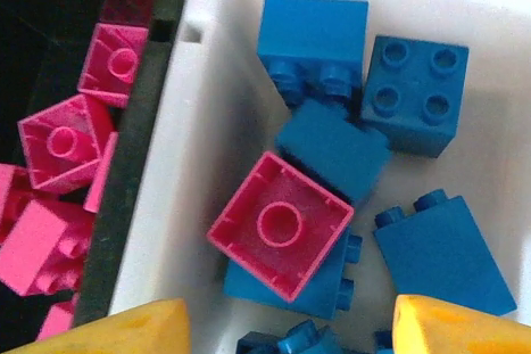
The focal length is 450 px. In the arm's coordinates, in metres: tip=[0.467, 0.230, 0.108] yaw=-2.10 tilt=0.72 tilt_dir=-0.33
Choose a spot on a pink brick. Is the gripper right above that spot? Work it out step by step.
Pink brick: at (39, 261)
Spot straight below the gripper: (318, 302)
Offset right in the image ≈ -0.105 m
Offset up in the image ≈ 0.015 m
Image right, in the arm's axes = (cos(yaw), sin(yaw)) = (cos(-2.10), sin(-2.10)) = (-0.505, -0.863)
Image up, in the arm's axes = (-sin(yaw), cos(yaw)) = (0.863, -0.505)
Move = offset right × image right + offset up × image up = -0.105 × (-0.505, -0.863) + 0.015 × (0.863, -0.505) = (0.066, 0.083) m
New position = tip + move = (0.467, 0.230) + (0.066, 0.083) = (0.533, 0.313) m
Length of the move = √(0.066² + 0.083²) = 0.106 m
Lined up (within 0.02 m)? 0.106 ≥ 0.02, so no
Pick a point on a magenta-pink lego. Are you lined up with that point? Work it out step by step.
Magenta-pink lego: at (281, 223)
Spot straight below the gripper: (318, 302)
Offset right in the image ≈ -0.008 m
Offset up in the image ≈ 0.024 m
Image right, in the arm's axes = (cos(yaw), sin(yaw)) = (cos(-2.10), sin(-2.10)) = (-0.505, -0.863)
Image up, in the arm's axes = (-sin(yaw), cos(yaw)) = (0.863, -0.505)
Move = offset right × image right + offset up × image up = -0.008 × (-0.505, -0.863) + 0.024 × (0.863, -0.505) = (0.025, -0.005) m
New position = tip + move = (0.467, 0.230) + (0.025, -0.005) = (0.492, 0.225) m
Length of the move = √(0.025² + (-0.005)²) = 0.025 m
Lined up (within 0.02 m)? 0.025 ≥ 0.02, so no
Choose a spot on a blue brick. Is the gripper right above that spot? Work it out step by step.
Blue brick: at (415, 81)
Spot straight below the gripper: (318, 302)
Offset right in the image ≈ 0.035 m
Offset up in the image ≈ 0.069 m
Image right, in the arm's axes = (cos(yaw), sin(yaw)) = (cos(-2.10), sin(-2.10)) = (-0.505, -0.863)
Image up, in the arm's axes = (-sin(yaw), cos(yaw)) = (0.863, -0.505)
Move = offset right × image right + offset up × image up = 0.035 × (-0.505, -0.863) + 0.069 × (0.863, -0.505) = (0.042, -0.065) m
New position = tip + move = (0.467, 0.230) + (0.042, -0.065) = (0.509, 0.165) m
Length of the move = √(0.042² + (-0.065)²) = 0.077 m
Lined up (within 0.02 m)? 0.077 ≥ 0.02, so no
